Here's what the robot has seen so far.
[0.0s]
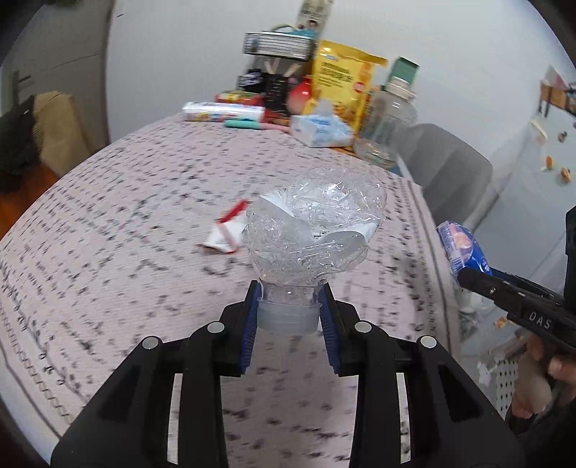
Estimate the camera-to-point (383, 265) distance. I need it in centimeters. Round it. 26
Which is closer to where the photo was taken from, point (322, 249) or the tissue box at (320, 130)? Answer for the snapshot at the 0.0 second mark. point (322, 249)
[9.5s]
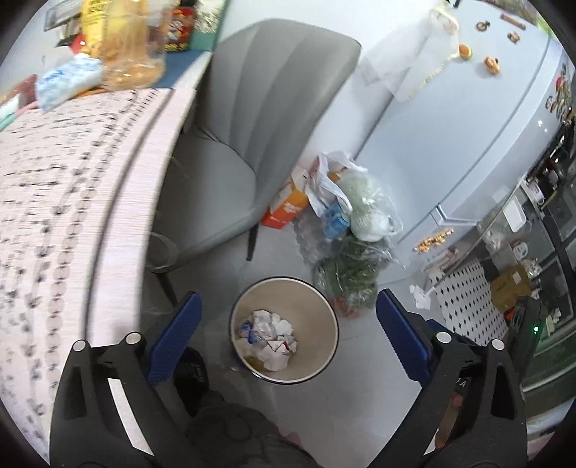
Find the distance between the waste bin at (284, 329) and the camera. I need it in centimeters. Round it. 63
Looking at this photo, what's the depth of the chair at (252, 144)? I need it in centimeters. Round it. 63
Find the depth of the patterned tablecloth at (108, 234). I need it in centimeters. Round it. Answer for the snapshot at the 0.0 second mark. 19
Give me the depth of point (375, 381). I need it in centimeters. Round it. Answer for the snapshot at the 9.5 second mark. 81
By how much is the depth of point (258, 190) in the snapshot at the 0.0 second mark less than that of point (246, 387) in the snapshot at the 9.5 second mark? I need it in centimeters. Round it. 35
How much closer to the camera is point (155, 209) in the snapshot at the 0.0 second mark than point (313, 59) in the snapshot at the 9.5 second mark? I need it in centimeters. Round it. 15
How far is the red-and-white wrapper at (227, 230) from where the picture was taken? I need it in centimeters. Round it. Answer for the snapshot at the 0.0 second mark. 23
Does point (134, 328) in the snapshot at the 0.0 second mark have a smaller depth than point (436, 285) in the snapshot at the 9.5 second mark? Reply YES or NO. YES
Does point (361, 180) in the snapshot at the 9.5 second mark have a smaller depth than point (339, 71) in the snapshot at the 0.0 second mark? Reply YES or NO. NO
